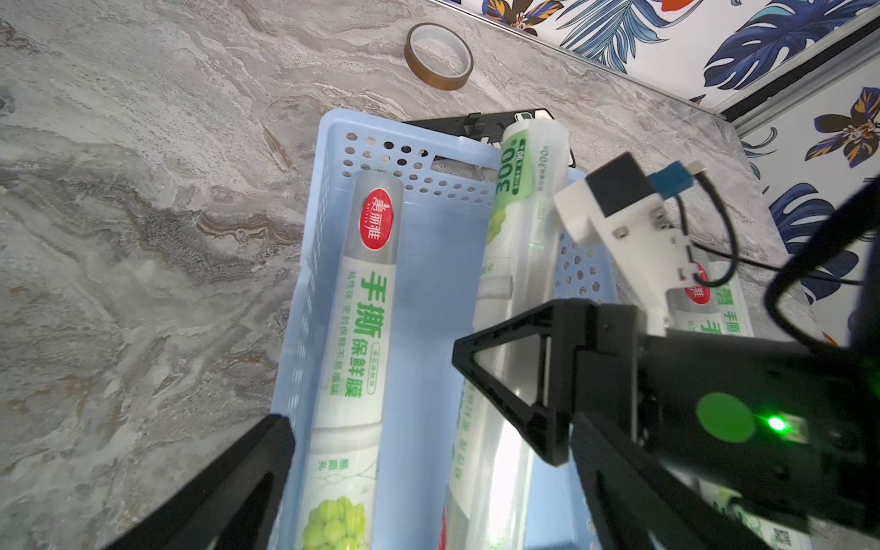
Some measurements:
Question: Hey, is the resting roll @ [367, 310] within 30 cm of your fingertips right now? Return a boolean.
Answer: true

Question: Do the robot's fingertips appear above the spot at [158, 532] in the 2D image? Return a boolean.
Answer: true

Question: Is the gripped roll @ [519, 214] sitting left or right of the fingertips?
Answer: right

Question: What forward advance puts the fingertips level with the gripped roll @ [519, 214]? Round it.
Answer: 14 cm

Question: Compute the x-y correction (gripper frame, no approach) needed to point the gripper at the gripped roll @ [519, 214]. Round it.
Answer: right 6 cm, up 2 cm

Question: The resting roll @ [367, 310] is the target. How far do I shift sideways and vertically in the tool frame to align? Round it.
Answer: left 5 cm, down 4 cm

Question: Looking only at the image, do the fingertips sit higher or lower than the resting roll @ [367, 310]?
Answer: lower

